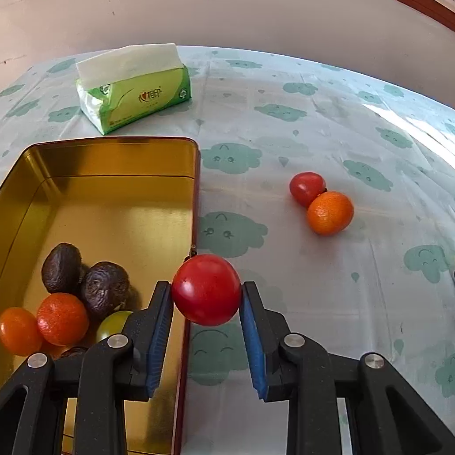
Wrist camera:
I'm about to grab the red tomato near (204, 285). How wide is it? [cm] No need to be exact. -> 3 centimetres.
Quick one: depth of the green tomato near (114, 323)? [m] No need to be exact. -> 0.15 metres.
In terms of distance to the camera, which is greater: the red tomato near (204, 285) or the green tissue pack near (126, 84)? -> The green tissue pack.
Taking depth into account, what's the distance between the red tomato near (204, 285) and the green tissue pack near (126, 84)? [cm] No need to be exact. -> 27 centimetres.
